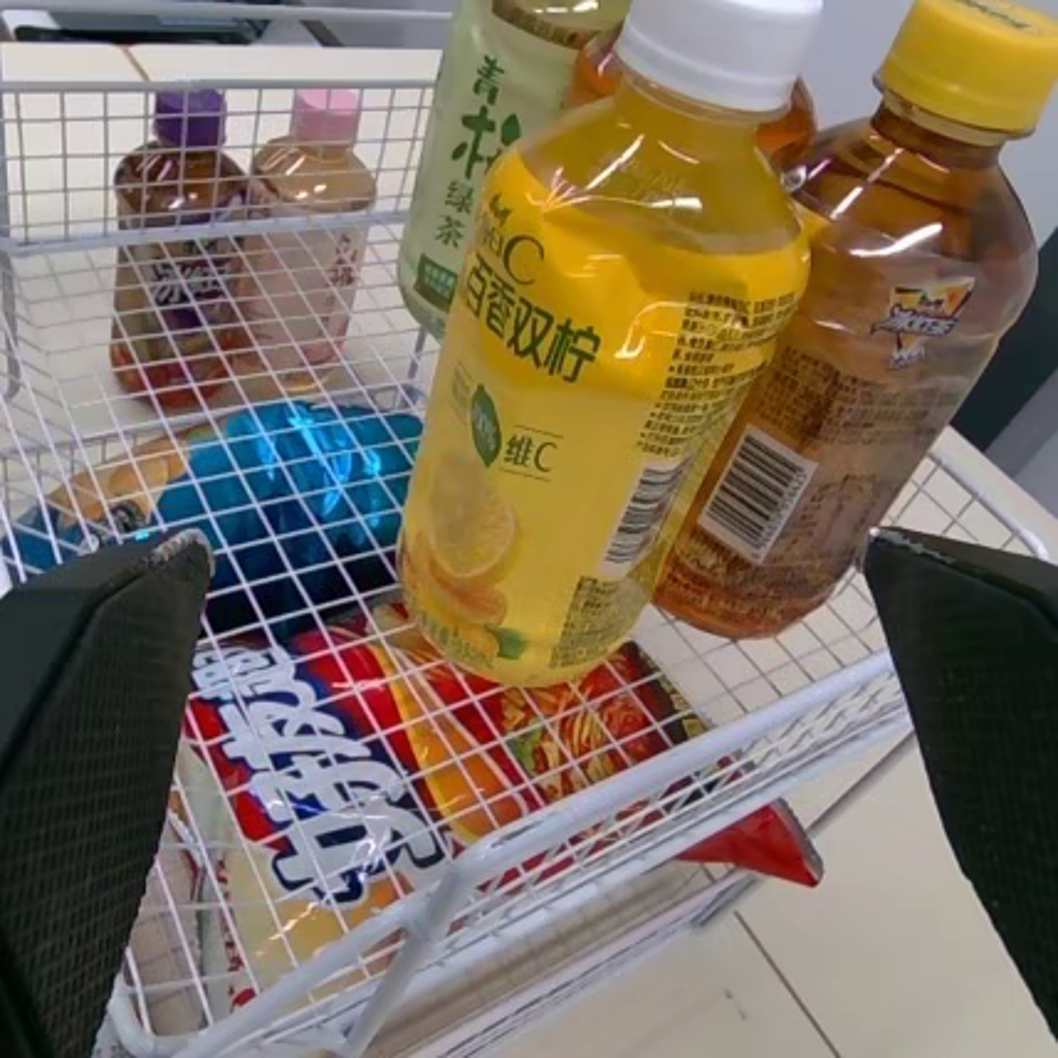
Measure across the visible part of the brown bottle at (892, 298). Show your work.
Physical size ≈ 16.3 cm
Edge pixels: (770, 635), (1001, 0)
Size in pixels = sqrt((1001 - 770)^2 + (635 - 0)^2) = 676 px
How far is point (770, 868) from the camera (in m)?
0.27
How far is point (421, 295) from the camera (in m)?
0.30
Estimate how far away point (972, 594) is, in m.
0.08
